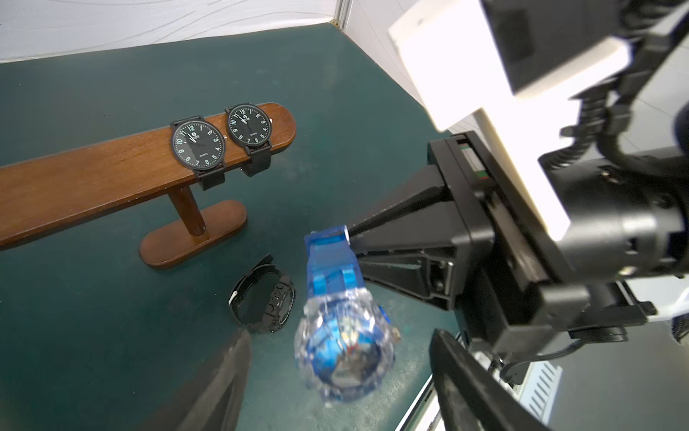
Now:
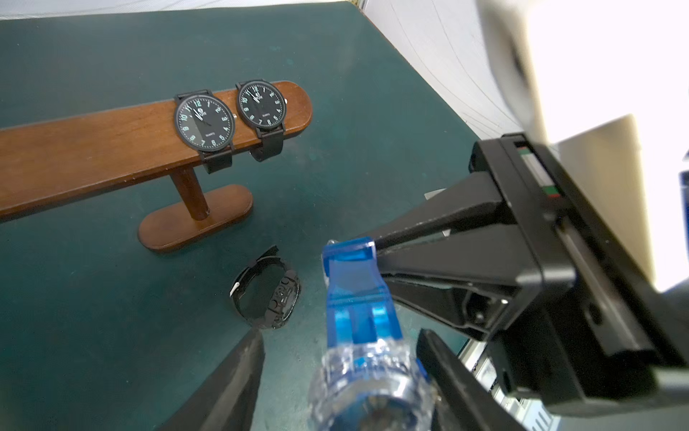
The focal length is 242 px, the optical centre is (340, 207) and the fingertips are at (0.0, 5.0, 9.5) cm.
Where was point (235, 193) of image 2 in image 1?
[229, 208]
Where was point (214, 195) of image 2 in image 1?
[209, 212]
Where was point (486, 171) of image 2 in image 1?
[434, 164]
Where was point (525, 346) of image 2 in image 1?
[476, 305]
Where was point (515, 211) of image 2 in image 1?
[453, 191]
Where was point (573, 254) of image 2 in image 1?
[498, 220]
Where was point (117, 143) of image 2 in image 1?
[120, 168]
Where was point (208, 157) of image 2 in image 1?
[203, 175]
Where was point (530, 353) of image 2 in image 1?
[479, 309]
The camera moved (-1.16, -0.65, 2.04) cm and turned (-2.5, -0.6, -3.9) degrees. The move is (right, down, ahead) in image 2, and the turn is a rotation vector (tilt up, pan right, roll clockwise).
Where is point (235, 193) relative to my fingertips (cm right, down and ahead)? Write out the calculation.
In image 1: (229, 208)
Lens distortion: small
Corrected for the turn = (229, 208) rotated by (2.5, 0.6, 3.9) degrees = (232, 190)
Parallax in x = 232 - 235 = -3 px, too small to triangulate
Estimated depth ≈ 31.2 cm
Right of the camera = (x - centre x) * depth / focal length = (235 - 340) * 31.2 / 242 = -13.5 cm
Down from the camera = (y - centre y) * depth / focal length = (193 - 207) * 31.2 / 242 = -1.8 cm
Offset = (right, down, depth) - fingertips = (-13.5, -1.8, 31.2) - (0.0, 5.0, 9.5) = (-13.5, -6.8, 21.7) cm
Would closing now pinch that exact spot? no
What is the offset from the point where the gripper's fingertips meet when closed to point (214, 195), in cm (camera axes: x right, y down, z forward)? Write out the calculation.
In image 1: (209, 212)
Lens distortion: small
Corrected for the turn = (209, 212) rotated by (2.5, 0.6, 3.9) degrees = (212, 193)
Parallax in x = 212 - 214 = -2 px, too small to triangulate
Estimated depth ≈ 30.4 cm
Right of the camera = (x - centre x) * depth / focal length = (214 - 340) * 30.4 / 242 = -15.8 cm
Down from the camera = (y - centre y) * depth / focal length = (195 - 207) * 30.4 / 242 = -1.5 cm
Offset = (right, down, depth) - fingertips = (-15.8, -1.5, 30.4) - (0.0, 5.0, 9.5) = (-15.8, -6.5, 20.9) cm
Would closing now pinch that exact spot? no
